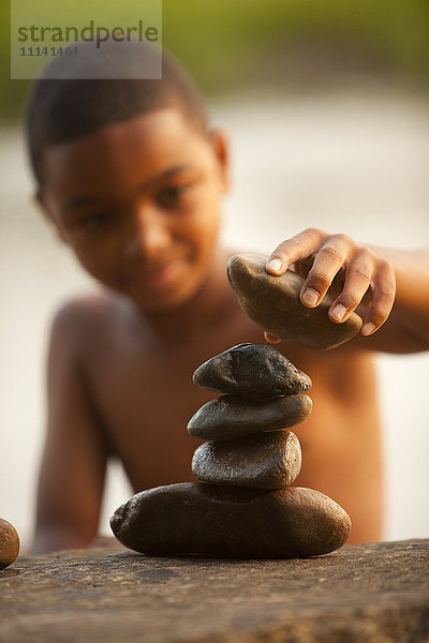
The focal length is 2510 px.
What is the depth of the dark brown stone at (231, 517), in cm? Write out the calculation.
Endpoints: (110, 520), (350, 527)
Physical span ≈ 16.6 cm
Span in the image = √((350 − 110)² + (527 − 520)²) = 240 px
Depth = focal length × physical span ÷ span in the image = 2510 × 16.6 ÷ 240 = 173.6 cm
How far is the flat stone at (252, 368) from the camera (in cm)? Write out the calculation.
Endpoints: (200, 366), (310, 387)
Physical span ≈ 7.8 cm
Span in the image = √((310 − 200)² + (387 − 366)²) = 112 px
Depth = focal length × physical span ÷ span in the image = 2510 × 7.8 ÷ 112 = 174.8 cm
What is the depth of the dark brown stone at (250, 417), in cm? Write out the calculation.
Endpoints: (191, 419), (308, 416)
Physical span ≈ 8.1 cm
Span in the image = √((308 − 191)² + (419 − 416)²) = 117 px
Depth = focal length × physical span ÷ span in the image = 2510 × 8.1 ÷ 117 = 173.8 cm
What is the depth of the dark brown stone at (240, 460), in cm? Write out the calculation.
Endpoints: (191, 470), (301, 456)
Physical span ≈ 7.7 cm
Span in the image = √((301 − 191)² + (470 − 456)²) = 111 px
Depth = focal length × physical span ÷ span in the image = 2510 × 7.7 ÷ 111 = 174.1 cm
